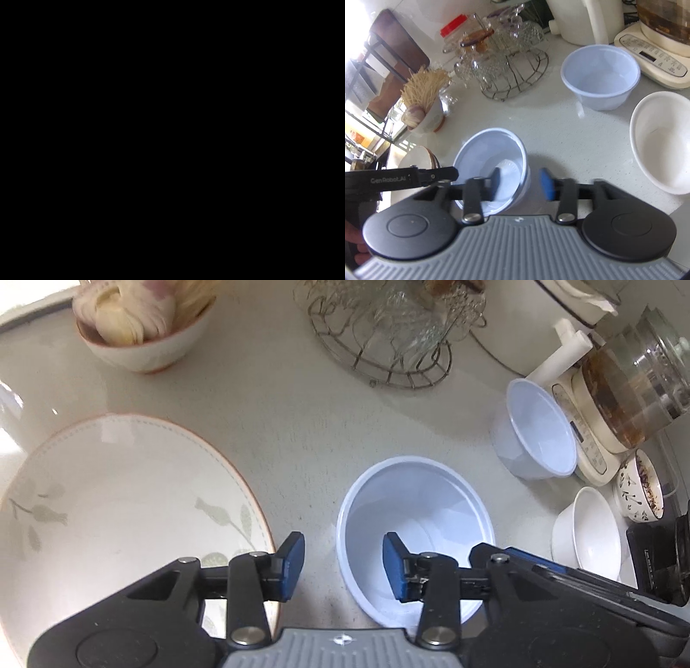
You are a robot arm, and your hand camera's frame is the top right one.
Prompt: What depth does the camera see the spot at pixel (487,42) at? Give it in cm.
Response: Approximately 22.4 cm.

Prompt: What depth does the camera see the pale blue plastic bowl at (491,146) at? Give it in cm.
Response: Approximately 20.5 cm.

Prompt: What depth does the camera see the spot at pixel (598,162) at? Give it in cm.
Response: Approximately 17.9 cm.

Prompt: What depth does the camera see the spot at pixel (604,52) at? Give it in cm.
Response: Approximately 20.9 cm.

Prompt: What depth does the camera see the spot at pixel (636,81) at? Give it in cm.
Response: Approximately 15.4 cm.

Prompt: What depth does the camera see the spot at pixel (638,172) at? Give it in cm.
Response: Approximately 14.9 cm.

